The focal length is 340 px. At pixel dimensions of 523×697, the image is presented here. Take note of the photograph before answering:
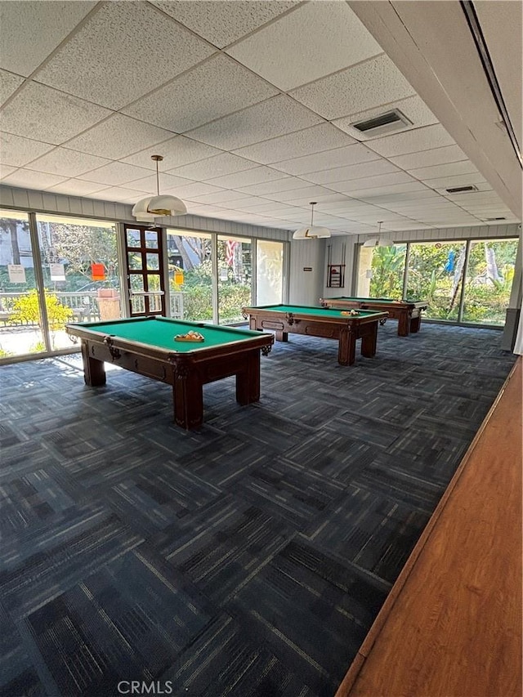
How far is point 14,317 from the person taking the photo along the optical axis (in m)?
5.48

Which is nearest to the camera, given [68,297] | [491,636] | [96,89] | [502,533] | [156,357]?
[491,636]

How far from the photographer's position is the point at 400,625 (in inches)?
43.7

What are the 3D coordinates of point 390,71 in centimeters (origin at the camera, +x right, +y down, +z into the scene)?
(77, -165, 205)

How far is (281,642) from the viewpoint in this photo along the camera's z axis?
131 centimetres

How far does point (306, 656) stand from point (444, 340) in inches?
284

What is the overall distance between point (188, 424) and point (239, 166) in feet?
9.66

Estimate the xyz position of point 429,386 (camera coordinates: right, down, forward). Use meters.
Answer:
(2.11, 0.47, 4.32)

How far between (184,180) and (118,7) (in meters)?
3.07

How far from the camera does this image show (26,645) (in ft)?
4.25

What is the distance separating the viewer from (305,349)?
20.9 ft

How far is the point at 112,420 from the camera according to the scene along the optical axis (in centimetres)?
325

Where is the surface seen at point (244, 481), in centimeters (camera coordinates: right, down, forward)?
(-11, 90, 231)

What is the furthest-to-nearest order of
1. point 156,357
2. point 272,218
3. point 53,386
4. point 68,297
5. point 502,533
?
point 272,218, point 68,297, point 53,386, point 156,357, point 502,533

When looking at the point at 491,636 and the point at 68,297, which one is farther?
the point at 68,297

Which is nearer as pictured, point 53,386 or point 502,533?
point 502,533

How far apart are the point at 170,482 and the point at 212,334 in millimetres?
1778

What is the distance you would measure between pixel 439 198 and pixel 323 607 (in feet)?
19.2

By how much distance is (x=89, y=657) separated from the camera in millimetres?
1254

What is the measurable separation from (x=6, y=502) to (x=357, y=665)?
2.12m

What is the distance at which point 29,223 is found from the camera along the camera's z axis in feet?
17.5

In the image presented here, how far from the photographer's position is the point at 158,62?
1984 millimetres

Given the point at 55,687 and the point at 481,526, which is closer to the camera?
the point at 55,687
